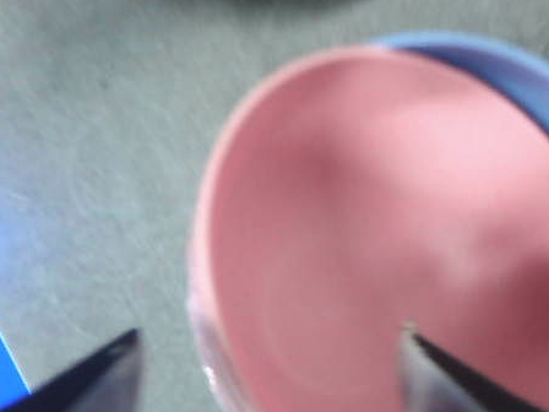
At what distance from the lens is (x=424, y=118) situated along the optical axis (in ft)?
0.669

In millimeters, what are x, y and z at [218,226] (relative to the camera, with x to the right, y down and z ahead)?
(-17, 6, 170)

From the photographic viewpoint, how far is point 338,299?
0.216m

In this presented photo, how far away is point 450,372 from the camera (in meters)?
0.089

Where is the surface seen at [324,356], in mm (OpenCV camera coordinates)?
(18, 56, 202)

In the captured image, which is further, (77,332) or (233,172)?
(77,332)

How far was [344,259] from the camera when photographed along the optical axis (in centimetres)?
22.0

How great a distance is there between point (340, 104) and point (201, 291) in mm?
85

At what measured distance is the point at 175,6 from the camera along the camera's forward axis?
265 millimetres

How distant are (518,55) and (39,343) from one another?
24.5cm

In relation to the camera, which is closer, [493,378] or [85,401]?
[85,401]

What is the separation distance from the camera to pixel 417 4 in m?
0.256

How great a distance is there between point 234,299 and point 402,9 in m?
0.159

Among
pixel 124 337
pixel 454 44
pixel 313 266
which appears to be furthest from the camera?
pixel 313 266

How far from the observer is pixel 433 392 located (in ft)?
0.297

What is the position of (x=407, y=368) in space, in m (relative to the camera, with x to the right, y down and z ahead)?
(0.026, 0.031, 0.105)

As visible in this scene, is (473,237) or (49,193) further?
(49,193)

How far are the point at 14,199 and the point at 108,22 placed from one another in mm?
96

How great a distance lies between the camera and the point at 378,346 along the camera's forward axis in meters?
0.216

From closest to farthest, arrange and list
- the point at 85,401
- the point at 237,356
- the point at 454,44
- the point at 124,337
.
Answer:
the point at 85,401 < the point at 124,337 < the point at 237,356 < the point at 454,44

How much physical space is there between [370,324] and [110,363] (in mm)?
147

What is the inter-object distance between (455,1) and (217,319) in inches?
7.63

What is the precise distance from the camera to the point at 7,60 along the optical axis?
0.886 ft
